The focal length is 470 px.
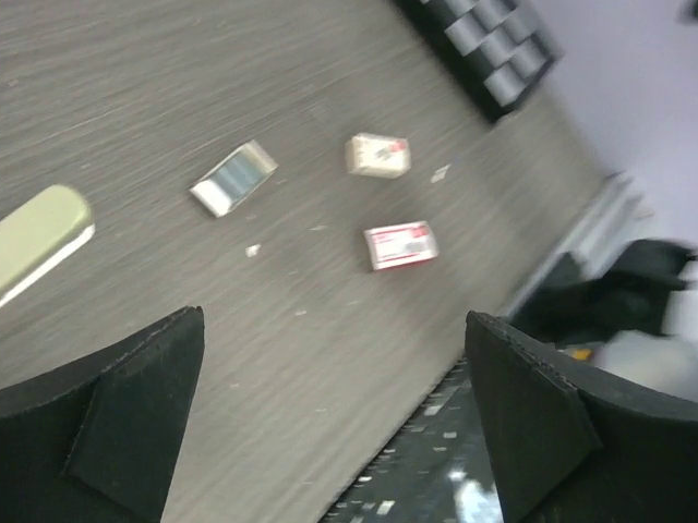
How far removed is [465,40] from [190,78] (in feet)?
1.001

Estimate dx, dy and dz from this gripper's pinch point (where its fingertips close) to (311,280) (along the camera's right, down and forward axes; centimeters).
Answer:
(-2.6, -0.3, 24.2)

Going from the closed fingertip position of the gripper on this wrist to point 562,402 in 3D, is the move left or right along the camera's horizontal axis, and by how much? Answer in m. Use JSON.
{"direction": "right", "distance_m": 0.043}

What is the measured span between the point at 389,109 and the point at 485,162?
13.6 cm

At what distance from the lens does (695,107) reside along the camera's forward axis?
59.9 centimetres

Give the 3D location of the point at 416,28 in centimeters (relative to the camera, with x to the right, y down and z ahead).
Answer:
(7.6, -26.3, 53.3)

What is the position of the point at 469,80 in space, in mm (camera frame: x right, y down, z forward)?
(137, -206, 537)

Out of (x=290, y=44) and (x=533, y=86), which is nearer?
(x=290, y=44)

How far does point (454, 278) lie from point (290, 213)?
0.182 metres

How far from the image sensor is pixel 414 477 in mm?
394

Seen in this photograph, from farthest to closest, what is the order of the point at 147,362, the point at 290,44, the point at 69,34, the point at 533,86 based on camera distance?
the point at 533,86 → the point at 290,44 → the point at 69,34 → the point at 147,362

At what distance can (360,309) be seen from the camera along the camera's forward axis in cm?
40.8

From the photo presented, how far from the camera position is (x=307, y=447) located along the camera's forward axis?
35.4 centimetres

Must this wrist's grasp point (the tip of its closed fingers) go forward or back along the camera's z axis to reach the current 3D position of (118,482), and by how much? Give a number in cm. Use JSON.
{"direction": "back", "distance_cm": 5.8}

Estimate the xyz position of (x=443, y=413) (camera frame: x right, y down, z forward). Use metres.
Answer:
(0.085, 0.137, 0.425)

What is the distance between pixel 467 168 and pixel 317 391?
0.301 metres

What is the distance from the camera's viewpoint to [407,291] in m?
0.440

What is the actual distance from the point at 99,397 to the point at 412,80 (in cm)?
49.9

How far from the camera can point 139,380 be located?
101mm

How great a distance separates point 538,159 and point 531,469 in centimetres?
56.5

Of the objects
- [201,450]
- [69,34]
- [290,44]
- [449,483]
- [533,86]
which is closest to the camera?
[201,450]

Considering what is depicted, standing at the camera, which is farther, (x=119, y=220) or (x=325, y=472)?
(x=325, y=472)

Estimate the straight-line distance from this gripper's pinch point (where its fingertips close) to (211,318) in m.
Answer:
0.216

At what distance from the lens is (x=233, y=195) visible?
361mm

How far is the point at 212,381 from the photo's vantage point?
13.01 inches

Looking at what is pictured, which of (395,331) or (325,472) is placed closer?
(325,472)

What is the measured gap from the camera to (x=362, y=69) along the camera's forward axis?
0.481 m
